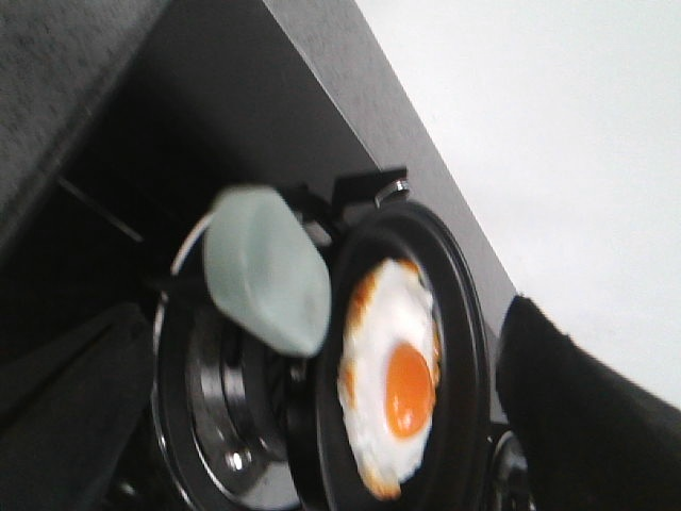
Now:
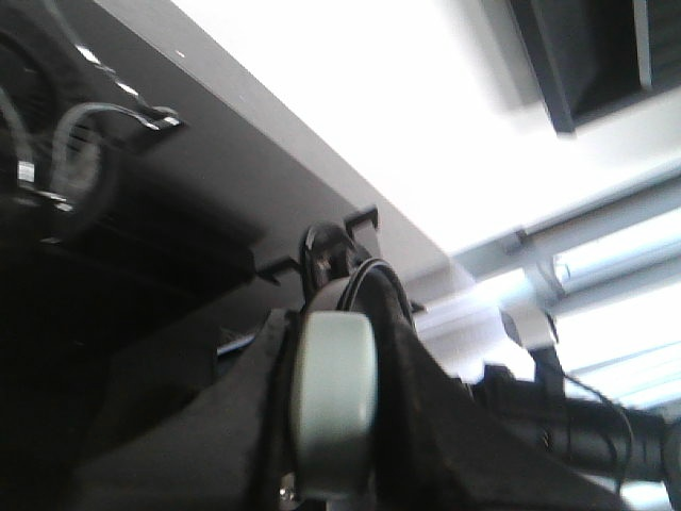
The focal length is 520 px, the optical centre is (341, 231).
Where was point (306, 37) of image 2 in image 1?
[566, 232]
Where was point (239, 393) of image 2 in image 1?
on the gripper
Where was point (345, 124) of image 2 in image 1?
[560, 303]
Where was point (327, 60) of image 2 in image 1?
[576, 253]
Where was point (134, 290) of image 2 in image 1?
out of view
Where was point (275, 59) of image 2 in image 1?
[520, 236]
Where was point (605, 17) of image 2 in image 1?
out of view
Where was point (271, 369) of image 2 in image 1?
on the gripper
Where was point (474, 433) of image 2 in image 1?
on the gripper
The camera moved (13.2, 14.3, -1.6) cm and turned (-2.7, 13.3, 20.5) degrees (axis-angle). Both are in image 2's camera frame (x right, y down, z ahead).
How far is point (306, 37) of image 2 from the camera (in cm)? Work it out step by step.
In image 1: (566, 232)
Lens distortion: small
With the camera's turn undone = (566, 232) rotated by (2.7, -13.3, -20.5) degrees = (420, 155)
Parallax in y = 155 − 37 = 118 px
Pixels from centre = 155 − 231 = -76 px
Depth = (focal length × move down − pixels from centre × move ahead) ÷ parallax = (520 × 14.3 − (-76) × (-1.6)) ÷ 118 = (7436 − 121.6) ÷ 118 = 7314.4 ÷ 118 = 62.0 cm
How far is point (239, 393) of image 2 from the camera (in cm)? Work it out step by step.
In image 1: it moves with the camera, so can't triangulate
Depth ≈ 8.5 cm
